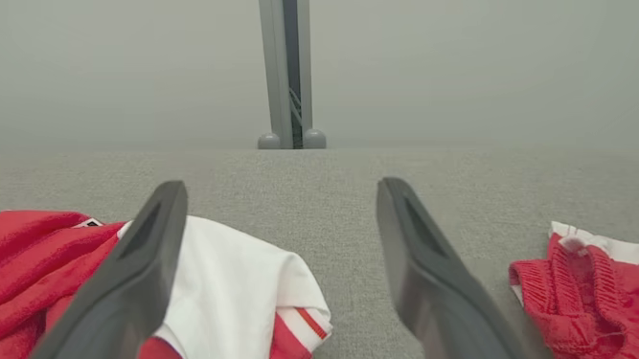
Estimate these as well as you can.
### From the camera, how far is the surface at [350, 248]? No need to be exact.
35cm.

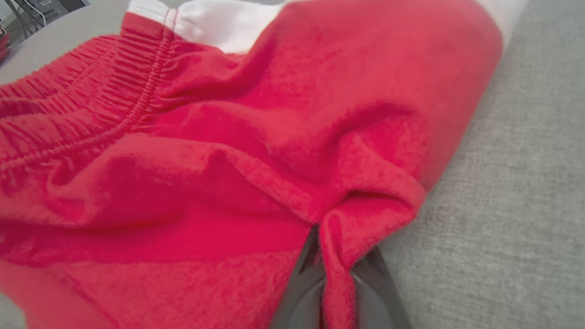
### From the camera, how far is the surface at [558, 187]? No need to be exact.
7cm.

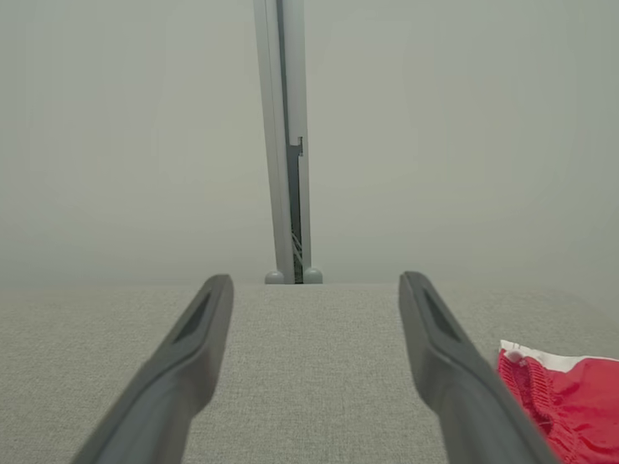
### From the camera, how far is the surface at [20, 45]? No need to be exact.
67cm.

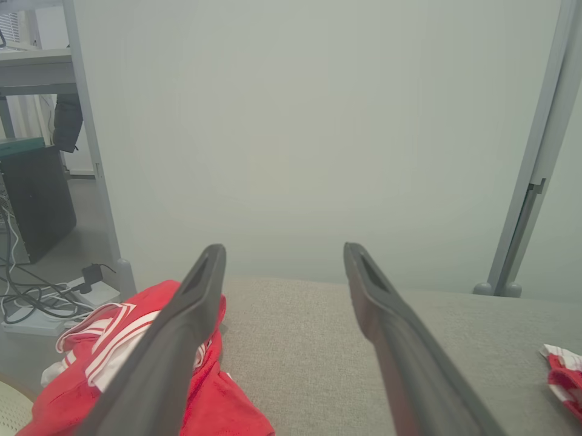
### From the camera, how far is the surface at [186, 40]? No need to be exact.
62cm.

